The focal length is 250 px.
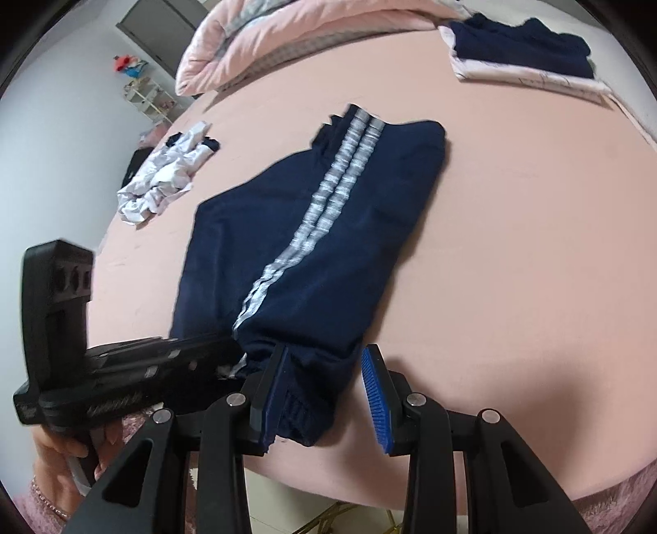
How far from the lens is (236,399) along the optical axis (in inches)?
2.88

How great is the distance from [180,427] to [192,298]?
0.187 m

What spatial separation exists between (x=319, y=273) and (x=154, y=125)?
8.659ft

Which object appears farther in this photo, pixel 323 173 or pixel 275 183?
pixel 275 183

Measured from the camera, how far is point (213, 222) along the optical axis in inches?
10.45

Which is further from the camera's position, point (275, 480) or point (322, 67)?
point (322, 67)

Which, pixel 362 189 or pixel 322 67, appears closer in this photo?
pixel 362 189

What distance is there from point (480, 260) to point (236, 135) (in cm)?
46.0

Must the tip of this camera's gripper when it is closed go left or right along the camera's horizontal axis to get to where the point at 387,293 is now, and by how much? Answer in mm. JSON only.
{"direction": "right", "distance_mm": 36}

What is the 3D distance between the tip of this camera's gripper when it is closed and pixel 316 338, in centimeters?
1.3

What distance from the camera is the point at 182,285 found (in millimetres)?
242

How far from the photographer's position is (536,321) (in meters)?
0.108

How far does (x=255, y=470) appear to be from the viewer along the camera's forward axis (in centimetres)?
14.6

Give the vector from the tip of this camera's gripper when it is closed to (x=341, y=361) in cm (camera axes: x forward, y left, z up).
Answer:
(1.1, -0.6, -0.9)

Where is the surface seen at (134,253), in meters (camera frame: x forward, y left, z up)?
(0.415, 0.412, 0.060)

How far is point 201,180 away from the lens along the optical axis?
379 millimetres

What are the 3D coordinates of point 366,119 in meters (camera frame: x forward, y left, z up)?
(0.197, -0.035, 0.151)

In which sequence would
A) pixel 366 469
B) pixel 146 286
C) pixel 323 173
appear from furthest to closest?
pixel 146 286
pixel 323 173
pixel 366 469

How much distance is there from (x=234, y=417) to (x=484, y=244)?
0.538 feet

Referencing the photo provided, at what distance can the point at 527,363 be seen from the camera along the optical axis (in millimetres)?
103

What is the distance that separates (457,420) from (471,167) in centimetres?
18.4

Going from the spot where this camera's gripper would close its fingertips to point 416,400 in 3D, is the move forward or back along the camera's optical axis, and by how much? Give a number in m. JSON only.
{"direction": "back", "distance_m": 0.056}

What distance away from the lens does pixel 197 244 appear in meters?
0.266

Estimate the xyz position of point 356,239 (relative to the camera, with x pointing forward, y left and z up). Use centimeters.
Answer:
(15.7, -1.7, 2.7)

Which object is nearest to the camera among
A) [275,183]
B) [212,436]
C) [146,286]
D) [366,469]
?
[212,436]

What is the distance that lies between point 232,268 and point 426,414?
0.199 metres

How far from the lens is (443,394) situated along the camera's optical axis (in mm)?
119
